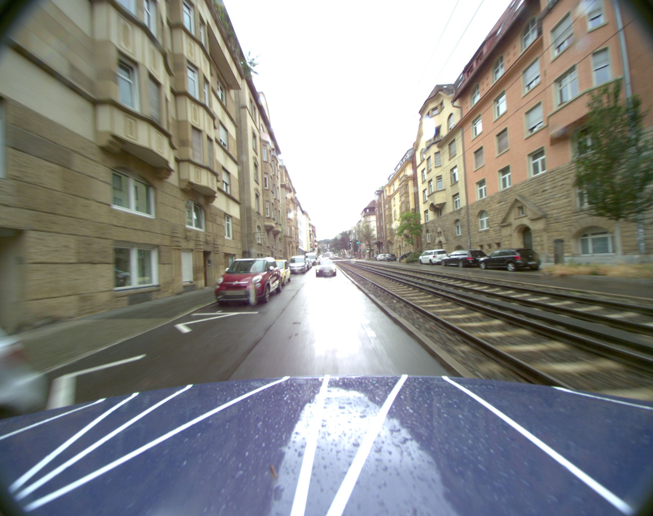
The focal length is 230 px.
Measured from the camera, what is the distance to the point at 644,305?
556cm

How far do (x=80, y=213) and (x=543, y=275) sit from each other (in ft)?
65.4

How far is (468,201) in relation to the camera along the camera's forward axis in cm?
2559

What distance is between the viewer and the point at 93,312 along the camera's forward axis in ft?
21.8

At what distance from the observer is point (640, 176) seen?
9487 millimetres

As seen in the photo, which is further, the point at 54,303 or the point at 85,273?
the point at 85,273

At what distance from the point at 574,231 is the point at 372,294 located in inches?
609

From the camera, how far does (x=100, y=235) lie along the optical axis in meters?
6.95

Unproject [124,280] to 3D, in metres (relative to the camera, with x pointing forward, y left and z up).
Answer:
(8.59, 7.62, -0.75)

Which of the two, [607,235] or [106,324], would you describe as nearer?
[106,324]

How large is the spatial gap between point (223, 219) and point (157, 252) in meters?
6.63

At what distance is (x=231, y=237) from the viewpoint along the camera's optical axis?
1688cm

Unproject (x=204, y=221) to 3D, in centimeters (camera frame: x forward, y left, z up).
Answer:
(1316, 705, 223)

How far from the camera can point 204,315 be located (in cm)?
700

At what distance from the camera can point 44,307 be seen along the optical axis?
5.72 meters

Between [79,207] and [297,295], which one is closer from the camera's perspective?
[79,207]

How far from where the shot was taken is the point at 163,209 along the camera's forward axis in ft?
32.0

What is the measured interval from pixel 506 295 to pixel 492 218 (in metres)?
17.5

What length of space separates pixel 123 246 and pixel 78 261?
5.42 ft

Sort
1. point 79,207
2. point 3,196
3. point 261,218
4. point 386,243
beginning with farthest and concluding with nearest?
point 386,243 → point 261,218 → point 79,207 → point 3,196

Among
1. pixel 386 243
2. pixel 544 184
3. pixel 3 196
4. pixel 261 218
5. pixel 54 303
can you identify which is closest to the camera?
pixel 3 196

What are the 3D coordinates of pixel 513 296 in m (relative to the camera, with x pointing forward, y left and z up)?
(8.27, -6.69, -1.28)

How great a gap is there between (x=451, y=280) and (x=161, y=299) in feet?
46.1
